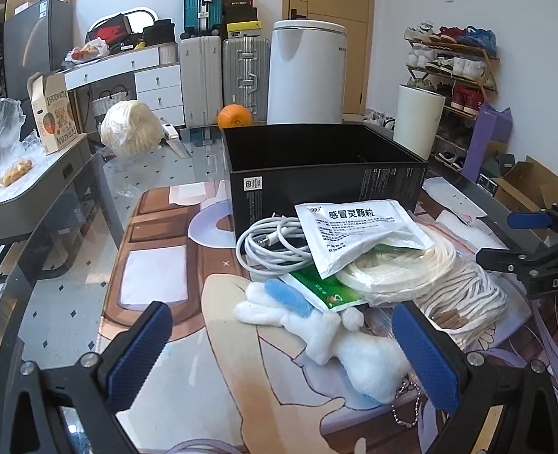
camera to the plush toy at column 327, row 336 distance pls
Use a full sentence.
Seen from the camera, the plush toy at column 327, row 336 lies at a depth of 13.0 cm.
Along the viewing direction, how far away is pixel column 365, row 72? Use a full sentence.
From the lens, pixel column 365, row 72 is about 226.4 cm away.
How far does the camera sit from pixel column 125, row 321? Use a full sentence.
Pixel column 125, row 321 sits 15.4 cm from the camera.
